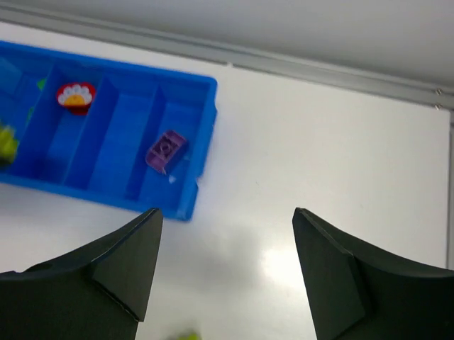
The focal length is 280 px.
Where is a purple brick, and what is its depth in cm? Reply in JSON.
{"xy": [167, 150], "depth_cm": 39.5}
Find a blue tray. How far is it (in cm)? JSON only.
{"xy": [87, 157], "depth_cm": 40.4}
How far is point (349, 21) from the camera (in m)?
0.40
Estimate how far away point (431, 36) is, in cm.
39.5
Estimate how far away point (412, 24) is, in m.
0.38
